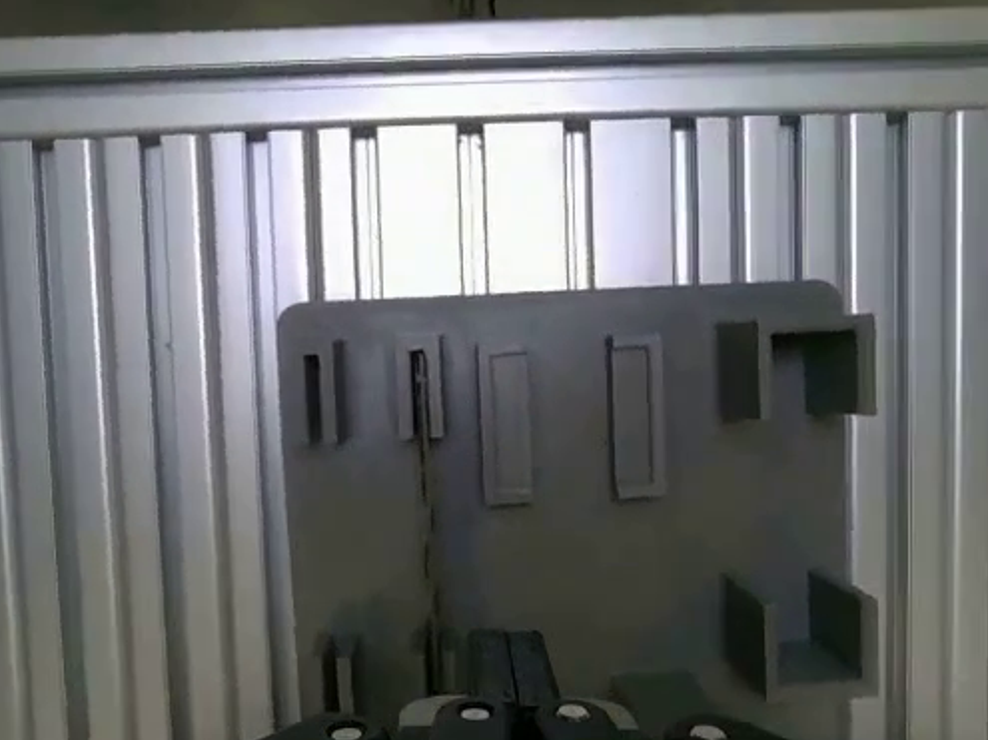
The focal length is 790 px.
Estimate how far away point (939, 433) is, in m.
0.297
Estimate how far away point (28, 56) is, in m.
0.287
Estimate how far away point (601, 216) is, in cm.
29.2
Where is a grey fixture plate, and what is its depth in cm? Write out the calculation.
Location: (639, 443)
Endpoints: (289, 520), (844, 515)
Size in pixels = √((844 − 289)² + (520 − 515)²) = 555 px
True size ≈ 20.6 cm
Depth = focal length × true size ÷ size in pixels = 790 × 20.6 ÷ 555 = 29.3 cm
